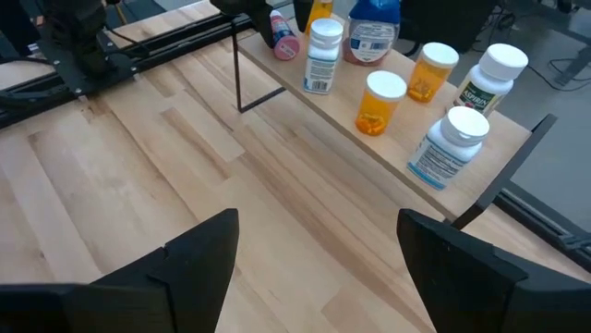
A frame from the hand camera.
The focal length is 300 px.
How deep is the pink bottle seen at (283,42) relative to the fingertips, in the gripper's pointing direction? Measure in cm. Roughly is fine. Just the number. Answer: 36
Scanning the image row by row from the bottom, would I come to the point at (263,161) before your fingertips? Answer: no
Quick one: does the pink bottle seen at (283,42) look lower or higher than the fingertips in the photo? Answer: higher
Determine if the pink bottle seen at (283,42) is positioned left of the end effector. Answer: yes
